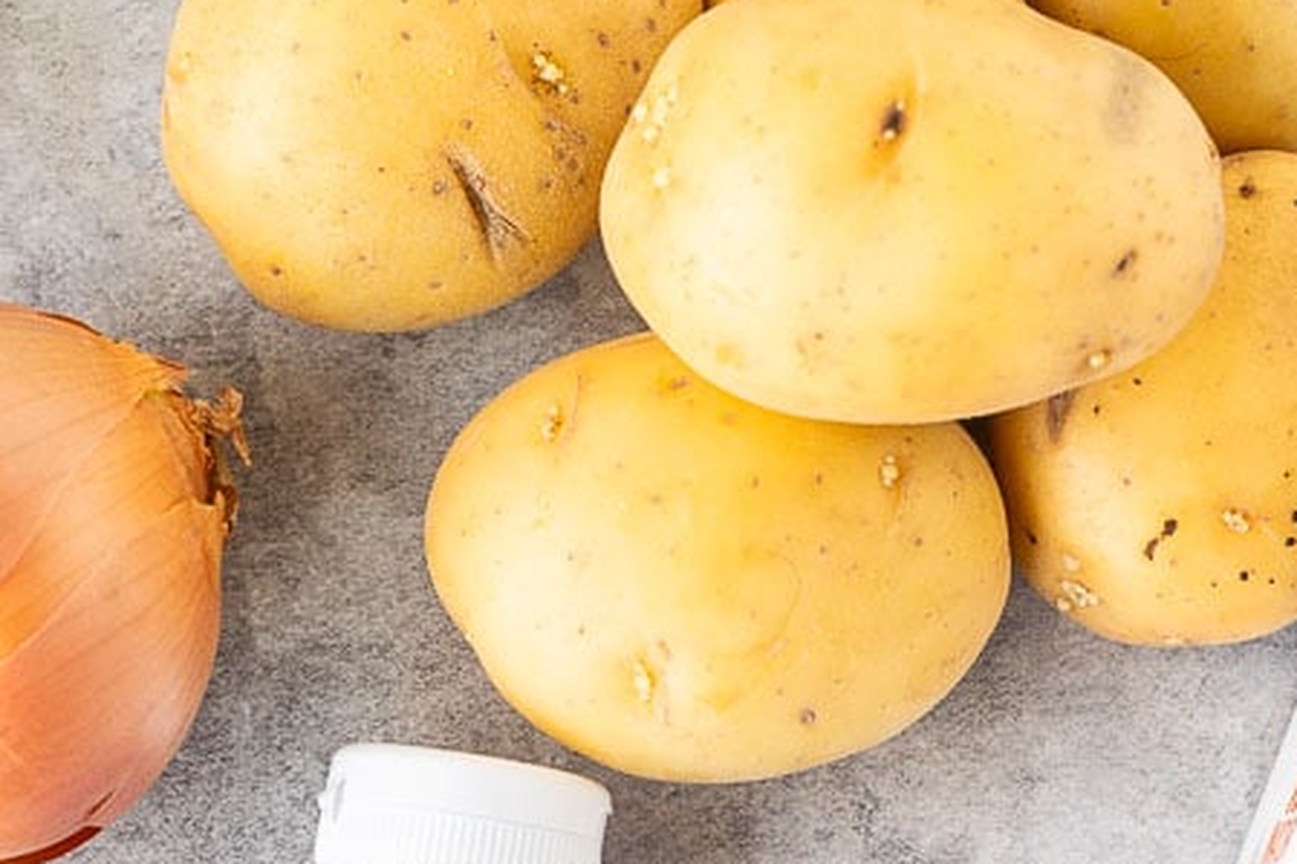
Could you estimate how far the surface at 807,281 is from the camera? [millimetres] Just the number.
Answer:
370
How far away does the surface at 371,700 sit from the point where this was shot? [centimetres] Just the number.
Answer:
46.8
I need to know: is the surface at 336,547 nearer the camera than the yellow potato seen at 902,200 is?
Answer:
no
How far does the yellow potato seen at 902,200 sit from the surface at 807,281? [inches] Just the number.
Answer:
0.6
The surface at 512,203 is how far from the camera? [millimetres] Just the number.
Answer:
414
